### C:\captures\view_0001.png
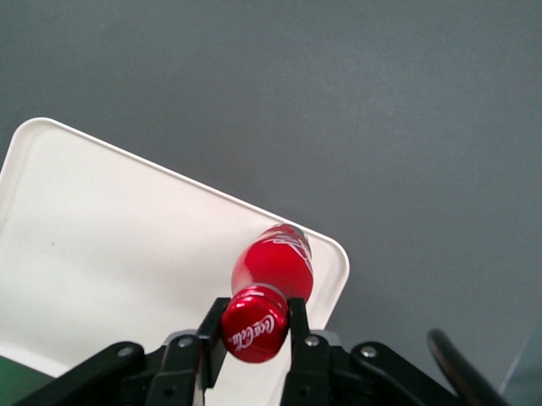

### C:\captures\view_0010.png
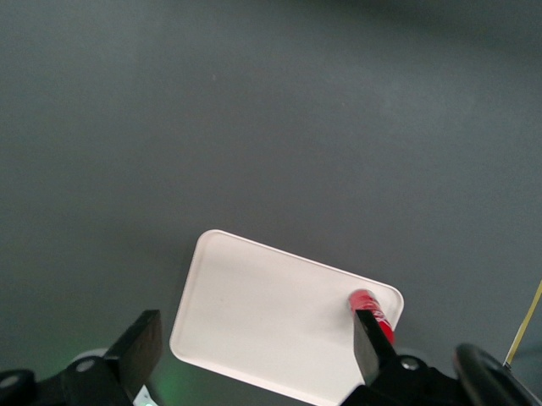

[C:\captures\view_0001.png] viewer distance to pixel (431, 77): 33 centimetres
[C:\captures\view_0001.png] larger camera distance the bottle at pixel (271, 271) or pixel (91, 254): pixel (91, 254)
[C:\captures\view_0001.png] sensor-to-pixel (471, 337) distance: 35 centimetres
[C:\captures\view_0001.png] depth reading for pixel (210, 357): 11 centimetres
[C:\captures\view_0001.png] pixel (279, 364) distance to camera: 36 centimetres
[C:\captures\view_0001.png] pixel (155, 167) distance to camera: 33 centimetres
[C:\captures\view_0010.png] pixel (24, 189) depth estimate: 57 centimetres
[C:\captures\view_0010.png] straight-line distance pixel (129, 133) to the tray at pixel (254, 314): 38 centimetres
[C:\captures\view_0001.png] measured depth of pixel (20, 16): 32 centimetres
